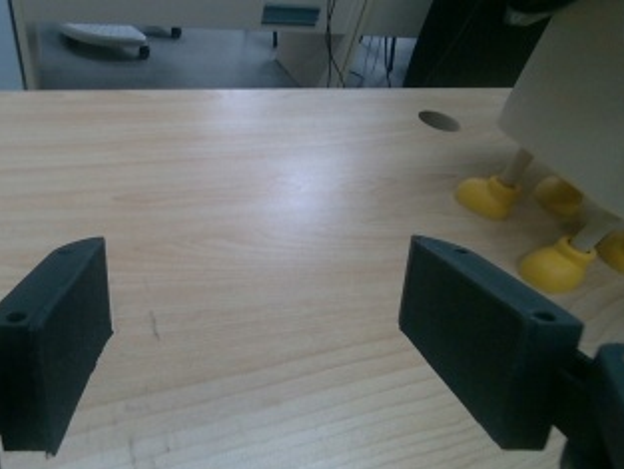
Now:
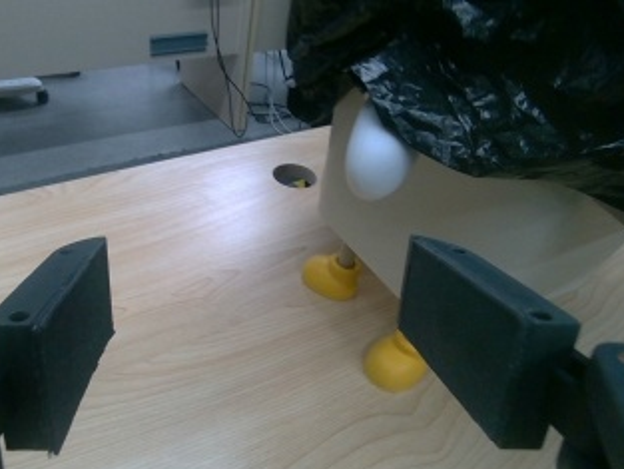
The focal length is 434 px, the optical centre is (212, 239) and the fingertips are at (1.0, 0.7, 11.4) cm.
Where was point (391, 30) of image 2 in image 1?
out of view
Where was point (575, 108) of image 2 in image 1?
out of view
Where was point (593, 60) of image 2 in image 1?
out of view
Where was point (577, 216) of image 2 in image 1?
out of view
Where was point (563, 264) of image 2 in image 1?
out of view
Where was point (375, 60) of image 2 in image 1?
out of view
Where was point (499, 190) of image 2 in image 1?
out of view
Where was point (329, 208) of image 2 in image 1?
[514, 121]
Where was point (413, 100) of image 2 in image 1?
out of view
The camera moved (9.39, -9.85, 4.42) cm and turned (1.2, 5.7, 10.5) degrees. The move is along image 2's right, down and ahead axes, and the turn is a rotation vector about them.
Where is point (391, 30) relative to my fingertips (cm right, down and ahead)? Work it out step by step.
In image 1: out of view, so can't triangulate
Depth ~ 17.5 cm
Right of the camera = (x - centre x) * depth / focal length = (391 - 212) * 17.5 / 434 = 7.2 cm
Down from the camera = (y - centre y) * depth / focal length = (30 - 239) * 17.5 / 434 = -8.4 cm
Offset = (right, down, depth) - fingertips = (7.2, -8.4, 17.5) - (1.0, 0.7, 11.4) = (6.2, -9.1, 6.1) cm
Would the fingertips close on that exact spot? no
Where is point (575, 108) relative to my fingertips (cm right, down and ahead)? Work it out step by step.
In image 1: out of view, so can't triangulate
Depth ~ 13.6 cm
Right of the camera = (x - centre x) * depth / focal length = (575 - 212) * 13.6 / 434 = 11.4 cm
Down from the camera = (y - centre y) * depth / focal length = (108 - 239) * 13.6 / 434 = -4.1 cm
Offset = (right, down, depth) - fingertips = (11.4, -4.1, 13.6) - (1.0, 0.7, 11.4) = (10.4, -4.8, 2.2) cm
Would the fingertips close on that exact spot? no
